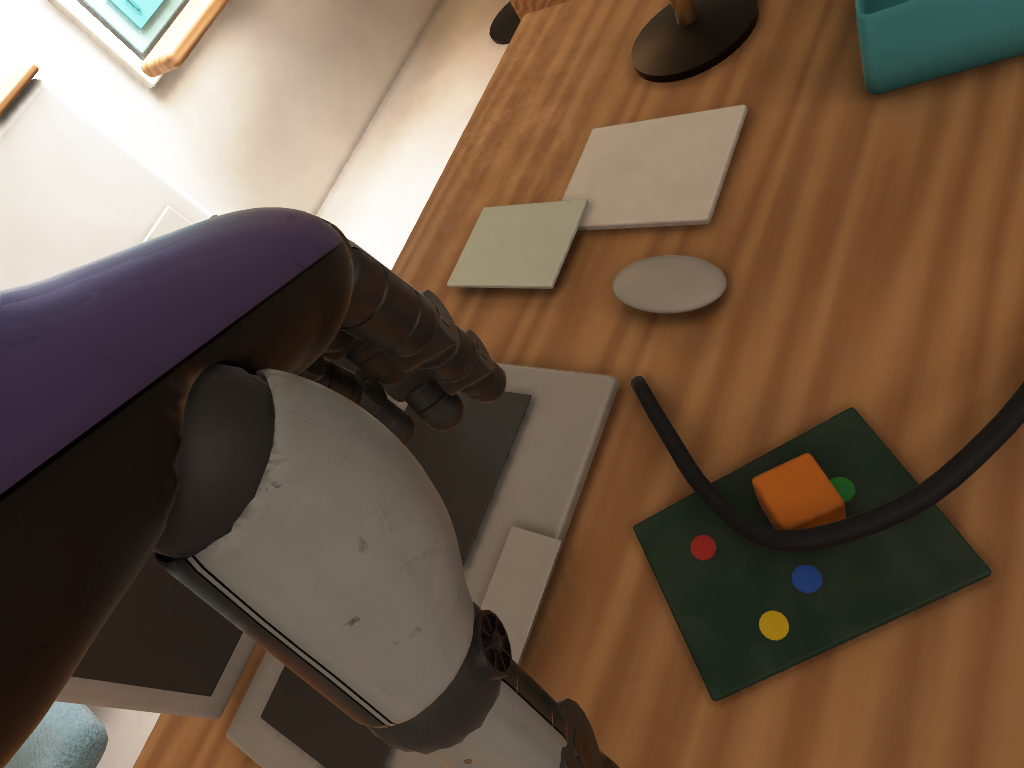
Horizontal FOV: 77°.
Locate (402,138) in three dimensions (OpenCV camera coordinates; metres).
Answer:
(-0.495, -1.110, 2.909)

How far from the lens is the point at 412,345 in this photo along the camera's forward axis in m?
0.266

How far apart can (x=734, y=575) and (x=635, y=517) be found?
108 millimetres

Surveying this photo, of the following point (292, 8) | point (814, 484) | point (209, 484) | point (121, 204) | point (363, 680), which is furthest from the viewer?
point (292, 8)

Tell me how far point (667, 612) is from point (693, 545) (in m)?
0.062

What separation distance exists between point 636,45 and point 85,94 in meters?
2.136

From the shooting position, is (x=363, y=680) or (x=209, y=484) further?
(x=363, y=680)

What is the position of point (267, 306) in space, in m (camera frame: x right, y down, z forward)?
(-0.056, -0.018, 0.148)

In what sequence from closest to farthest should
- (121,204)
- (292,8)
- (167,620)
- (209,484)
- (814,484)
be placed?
(209,484)
(814,484)
(167,620)
(121,204)
(292,8)

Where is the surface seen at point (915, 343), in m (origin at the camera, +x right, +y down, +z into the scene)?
(0.350, -0.035, 0.558)

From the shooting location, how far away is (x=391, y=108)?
3117mm

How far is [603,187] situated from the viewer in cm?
84.6

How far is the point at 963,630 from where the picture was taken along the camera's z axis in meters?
0.447

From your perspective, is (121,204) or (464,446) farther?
(121,204)

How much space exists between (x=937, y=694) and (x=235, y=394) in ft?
1.675

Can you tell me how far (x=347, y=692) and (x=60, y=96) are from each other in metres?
2.165

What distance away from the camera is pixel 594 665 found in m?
0.565

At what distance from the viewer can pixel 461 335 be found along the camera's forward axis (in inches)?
11.80

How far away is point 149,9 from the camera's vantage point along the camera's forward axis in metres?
2.309

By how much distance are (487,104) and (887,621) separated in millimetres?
987

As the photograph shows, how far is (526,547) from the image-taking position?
24.67 inches

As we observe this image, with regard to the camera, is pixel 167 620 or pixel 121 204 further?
pixel 121 204

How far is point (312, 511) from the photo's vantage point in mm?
123
